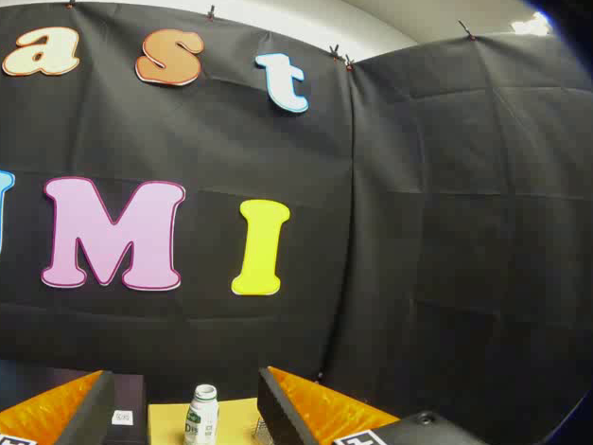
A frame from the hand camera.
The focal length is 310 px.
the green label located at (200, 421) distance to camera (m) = 0.401
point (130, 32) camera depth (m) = 0.714
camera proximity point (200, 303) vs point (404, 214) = point (200, 303)
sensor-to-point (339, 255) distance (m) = 1.058
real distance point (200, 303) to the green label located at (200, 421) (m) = 0.413
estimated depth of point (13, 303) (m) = 0.493
